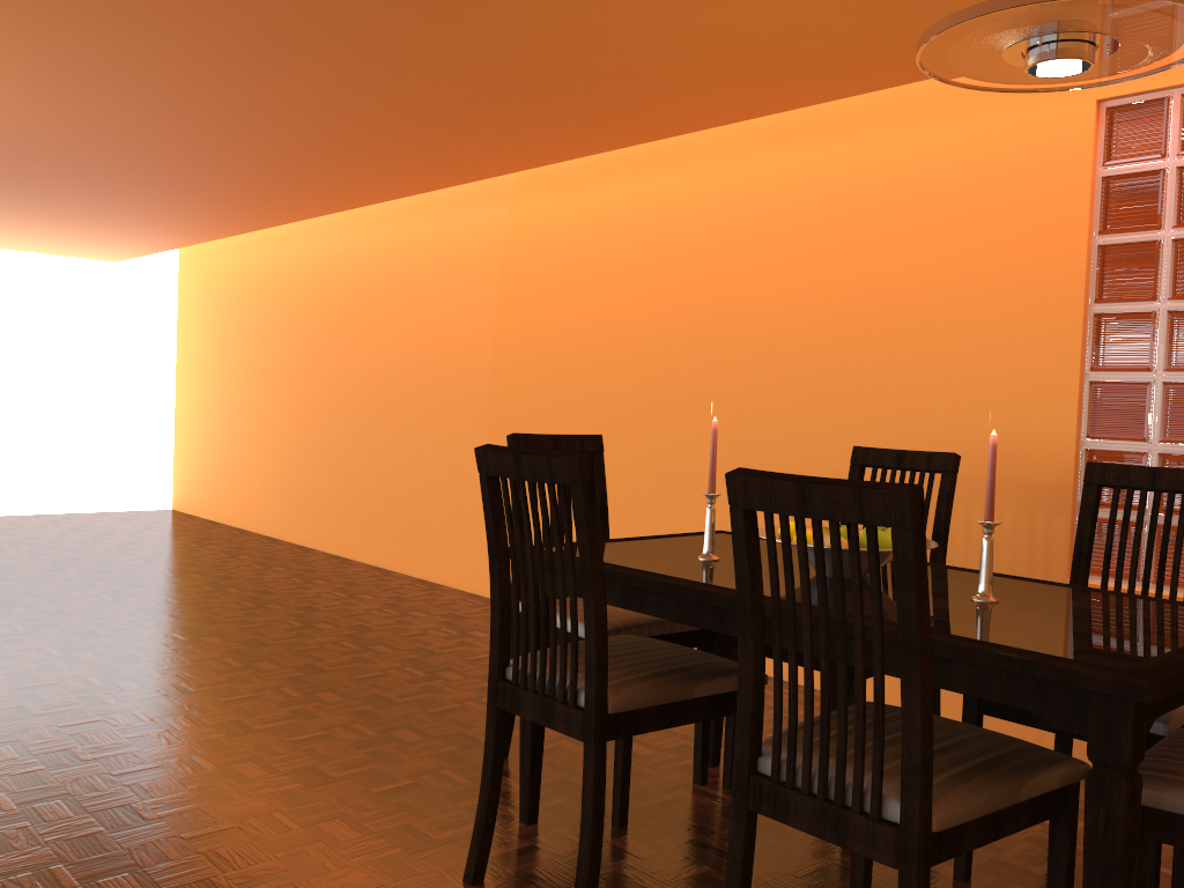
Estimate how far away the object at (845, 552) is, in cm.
193.4
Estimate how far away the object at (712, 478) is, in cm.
206.7
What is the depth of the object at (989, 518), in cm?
172.4
